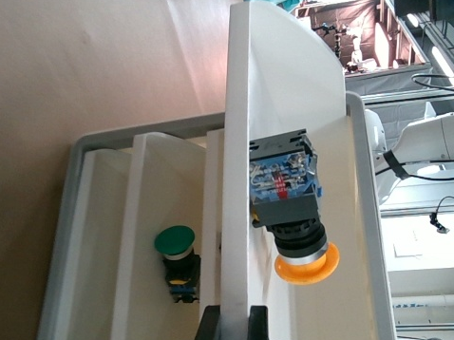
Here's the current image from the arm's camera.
- Need depth of the green button from the camera. Use millimeters.
- 346 mm
- Looking at the picture, what's the actual width of the green button? Use millimeters.
- 37 mm
